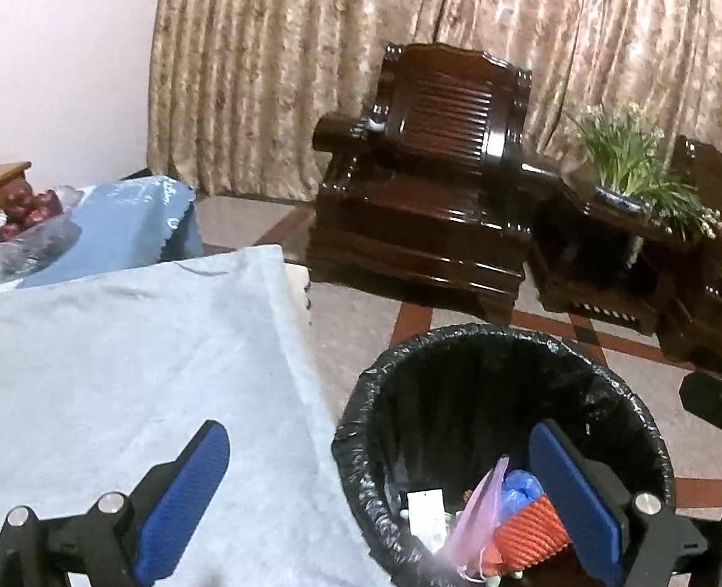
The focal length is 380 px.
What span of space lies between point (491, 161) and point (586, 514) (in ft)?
5.799

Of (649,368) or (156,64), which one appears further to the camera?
(156,64)

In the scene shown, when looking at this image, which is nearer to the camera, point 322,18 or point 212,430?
point 212,430

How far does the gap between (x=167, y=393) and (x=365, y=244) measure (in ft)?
3.557

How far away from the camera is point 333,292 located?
144.6 cm

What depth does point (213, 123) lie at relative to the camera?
6.775 feet

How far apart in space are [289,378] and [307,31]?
6.833 feet

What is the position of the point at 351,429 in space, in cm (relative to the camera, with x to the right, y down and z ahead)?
(-0.8, 11.0, 29.8)

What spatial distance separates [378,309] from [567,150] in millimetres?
1239

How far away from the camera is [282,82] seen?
1.908 metres

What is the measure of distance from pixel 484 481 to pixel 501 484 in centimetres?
2.7

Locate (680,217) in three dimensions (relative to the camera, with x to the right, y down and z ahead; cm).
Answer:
(139.6, -37.1, 122.1)

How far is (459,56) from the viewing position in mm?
1522

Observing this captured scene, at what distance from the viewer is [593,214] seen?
127.3 centimetres

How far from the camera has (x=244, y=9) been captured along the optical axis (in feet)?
5.514

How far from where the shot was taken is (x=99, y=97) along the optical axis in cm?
160.9

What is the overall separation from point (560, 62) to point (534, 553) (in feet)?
6.684

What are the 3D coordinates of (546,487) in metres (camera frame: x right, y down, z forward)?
(0.054, 0.056, 0.091)

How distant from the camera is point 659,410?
1.027 m

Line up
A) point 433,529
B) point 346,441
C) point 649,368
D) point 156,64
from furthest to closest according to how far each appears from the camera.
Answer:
point 156,64, point 649,368, point 433,529, point 346,441

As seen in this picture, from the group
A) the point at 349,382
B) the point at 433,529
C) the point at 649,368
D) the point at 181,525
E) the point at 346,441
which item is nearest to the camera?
the point at 181,525

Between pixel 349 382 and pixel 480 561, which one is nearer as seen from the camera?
pixel 480 561

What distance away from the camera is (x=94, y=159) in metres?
1.756
